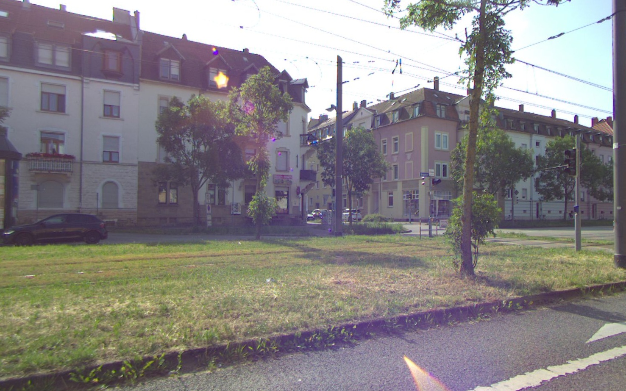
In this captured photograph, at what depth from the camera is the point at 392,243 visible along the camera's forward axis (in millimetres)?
14399

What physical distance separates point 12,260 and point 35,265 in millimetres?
1203

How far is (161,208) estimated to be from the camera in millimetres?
35134

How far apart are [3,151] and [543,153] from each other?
54.5 m

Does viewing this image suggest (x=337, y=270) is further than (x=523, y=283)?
Yes

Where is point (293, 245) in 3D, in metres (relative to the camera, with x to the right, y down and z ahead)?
(-0.63, 1.56, 13.63)

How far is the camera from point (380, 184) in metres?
57.3

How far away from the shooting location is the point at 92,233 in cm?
1888

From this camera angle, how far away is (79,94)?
32.4 metres

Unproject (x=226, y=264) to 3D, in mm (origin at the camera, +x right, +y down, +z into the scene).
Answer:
(-1903, 1463, 9200)

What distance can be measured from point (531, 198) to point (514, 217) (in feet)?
37.1

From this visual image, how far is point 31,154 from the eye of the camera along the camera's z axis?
30.0 metres

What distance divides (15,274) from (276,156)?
111 ft

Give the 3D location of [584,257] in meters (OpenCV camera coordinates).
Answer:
(7.04, 1.54, 10.82)

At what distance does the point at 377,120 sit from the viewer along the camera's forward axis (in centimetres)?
5837

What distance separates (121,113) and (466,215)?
3251 centimetres

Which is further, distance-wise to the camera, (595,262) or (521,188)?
(521,188)

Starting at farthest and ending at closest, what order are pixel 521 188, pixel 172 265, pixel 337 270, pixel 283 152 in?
1. pixel 521 188
2. pixel 283 152
3. pixel 172 265
4. pixel 337 270

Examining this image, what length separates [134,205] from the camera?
34.0 metres

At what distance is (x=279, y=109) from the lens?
17.1 metres

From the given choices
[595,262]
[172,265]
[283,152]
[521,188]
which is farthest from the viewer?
[521,188]

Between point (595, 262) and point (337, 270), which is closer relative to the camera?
point (337, 270)

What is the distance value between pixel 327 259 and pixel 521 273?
4.29 meters
